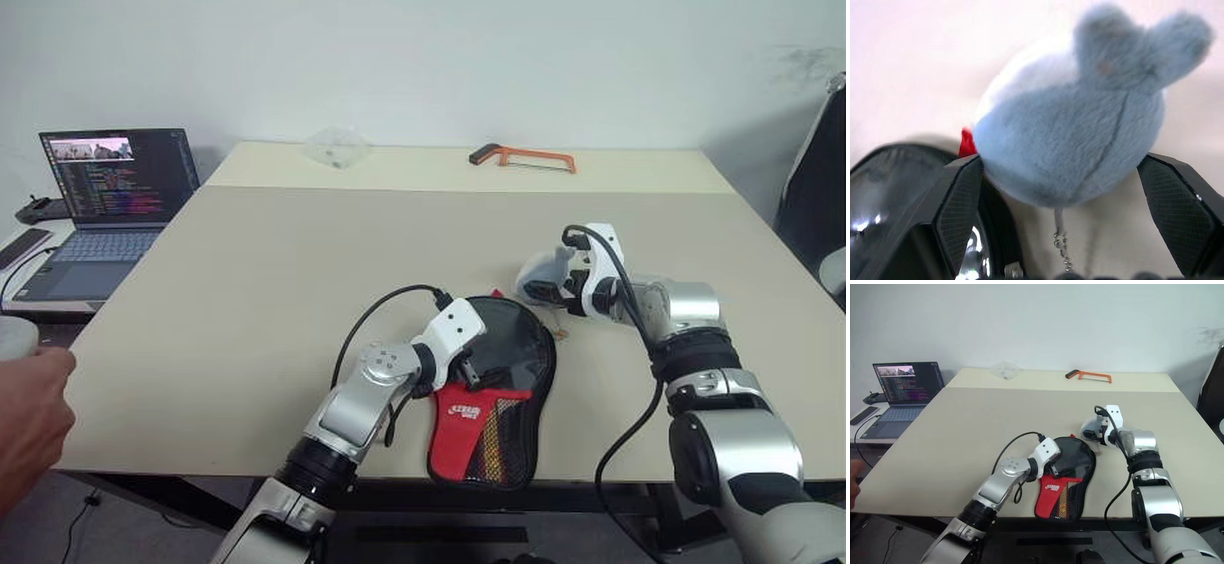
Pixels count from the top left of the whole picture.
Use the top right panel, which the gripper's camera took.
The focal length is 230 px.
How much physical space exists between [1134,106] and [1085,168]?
0.025 m

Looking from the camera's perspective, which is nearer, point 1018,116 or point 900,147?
point 1018,116

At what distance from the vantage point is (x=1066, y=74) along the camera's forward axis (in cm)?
7.6

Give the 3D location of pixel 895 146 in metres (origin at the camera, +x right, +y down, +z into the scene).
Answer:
(-0.101, 0.005, 0.167)

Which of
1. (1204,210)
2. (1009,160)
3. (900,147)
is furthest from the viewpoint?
(900,147)

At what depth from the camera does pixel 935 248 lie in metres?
0.061

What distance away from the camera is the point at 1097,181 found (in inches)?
3.17

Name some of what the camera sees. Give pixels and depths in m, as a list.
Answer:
- fluffy grey-blue keychain toy [1078, 134]: 0.075 m

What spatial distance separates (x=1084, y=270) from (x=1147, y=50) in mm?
104

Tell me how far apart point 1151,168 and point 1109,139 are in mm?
23

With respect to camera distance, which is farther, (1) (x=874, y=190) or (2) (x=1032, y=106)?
(1) (x=874, y=190)

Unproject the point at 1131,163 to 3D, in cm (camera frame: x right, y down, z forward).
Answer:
(3.5, 0.8, 8.2)

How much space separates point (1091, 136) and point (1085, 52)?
0.089ft

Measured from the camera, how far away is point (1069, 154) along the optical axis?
77mm

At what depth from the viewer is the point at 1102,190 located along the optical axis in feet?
0.272

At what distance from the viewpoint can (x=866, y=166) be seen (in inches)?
6.83

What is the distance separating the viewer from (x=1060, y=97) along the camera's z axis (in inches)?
2.93

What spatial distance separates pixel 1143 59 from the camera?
0.070 metres
